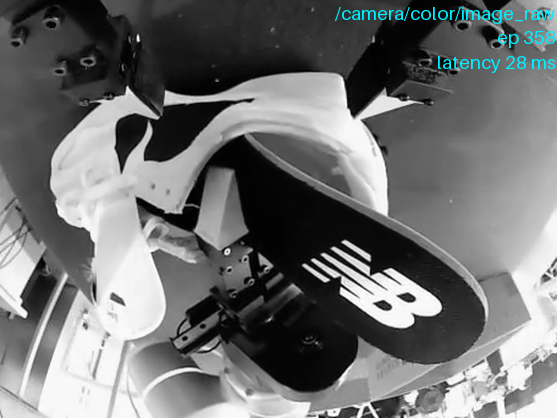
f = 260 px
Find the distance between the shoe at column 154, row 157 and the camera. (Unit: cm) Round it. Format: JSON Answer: {"estimate_cm": 13}
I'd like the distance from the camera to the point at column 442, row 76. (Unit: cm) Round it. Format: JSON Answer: {"estimate_cm": 6}
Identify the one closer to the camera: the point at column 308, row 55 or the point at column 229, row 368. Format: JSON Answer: {"estimate": "point at column 308, row 55"}
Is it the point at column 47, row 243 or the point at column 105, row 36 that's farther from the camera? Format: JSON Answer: {"estimate": "point at column 47, row 243"}
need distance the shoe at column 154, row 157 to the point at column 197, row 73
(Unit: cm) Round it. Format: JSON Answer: {"estimate_cm": 9}
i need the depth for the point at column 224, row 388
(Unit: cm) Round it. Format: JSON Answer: {"estimate_cm": 22}
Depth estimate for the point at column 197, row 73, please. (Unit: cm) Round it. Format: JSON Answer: {"estimate_cm": 18}
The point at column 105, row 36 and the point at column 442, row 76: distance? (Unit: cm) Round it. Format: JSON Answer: {"estimate_cm": 10}
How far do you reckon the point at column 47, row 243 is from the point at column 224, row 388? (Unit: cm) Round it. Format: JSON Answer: {"estimate_cm": 36}
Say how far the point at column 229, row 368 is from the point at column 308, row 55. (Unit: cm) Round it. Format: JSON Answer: {"estimate_cm": 29}
